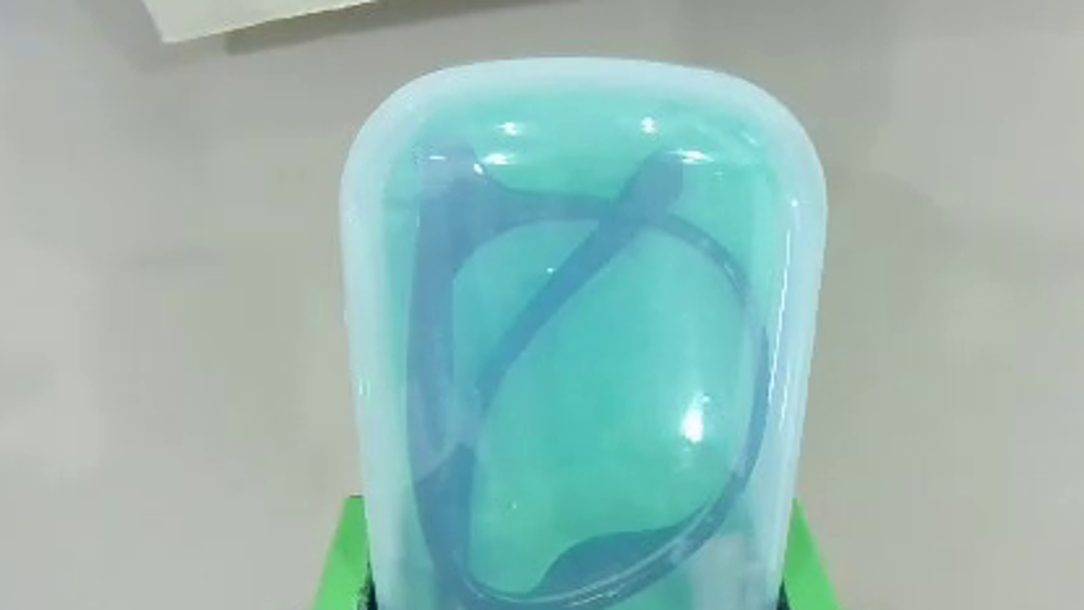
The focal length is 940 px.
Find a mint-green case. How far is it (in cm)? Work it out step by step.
Pixel: (579, 264)
Edge pixels: (363, 473), (798, 467)
Size in the image = sqrt((798 - 363)**2 + (473 - 467)**2) = 435 px
Actual size ~ 5.6 cm
Distance from the camera = focal length * actual size / size in the image = 940 * 5.6 / 435 = 12.1 cm
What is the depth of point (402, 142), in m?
0.11
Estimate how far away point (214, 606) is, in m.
0.33
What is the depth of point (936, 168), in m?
0.30
